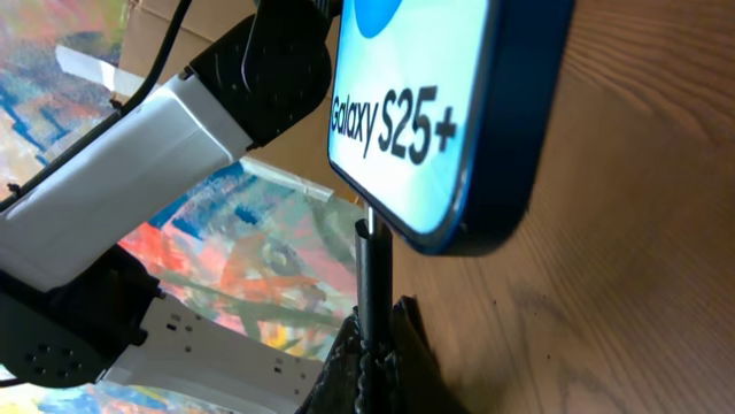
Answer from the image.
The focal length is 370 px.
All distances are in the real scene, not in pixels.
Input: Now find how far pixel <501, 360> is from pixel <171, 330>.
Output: 333 mm
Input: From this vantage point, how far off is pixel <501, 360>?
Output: 406 mm
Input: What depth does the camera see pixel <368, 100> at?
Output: 66 mm
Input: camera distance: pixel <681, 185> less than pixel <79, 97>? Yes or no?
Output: yes
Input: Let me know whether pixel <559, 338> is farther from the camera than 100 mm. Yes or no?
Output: yes
